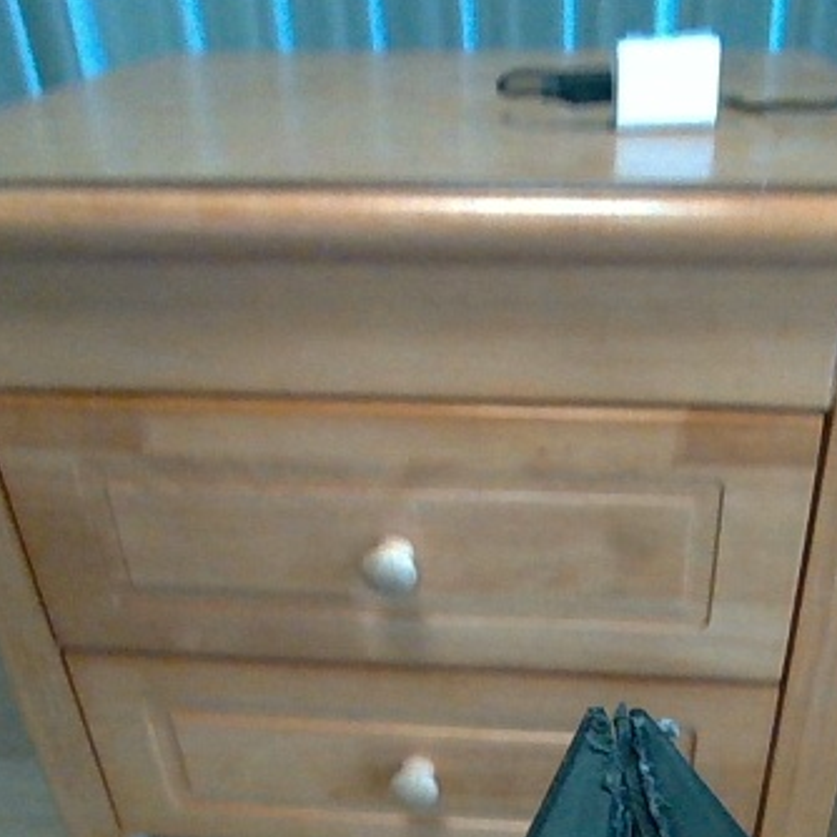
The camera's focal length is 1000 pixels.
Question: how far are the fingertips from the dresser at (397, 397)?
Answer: Approx. 33.5cm.

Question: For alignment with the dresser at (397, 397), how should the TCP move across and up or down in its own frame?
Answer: 5.7cm left, then 10.1cm down.

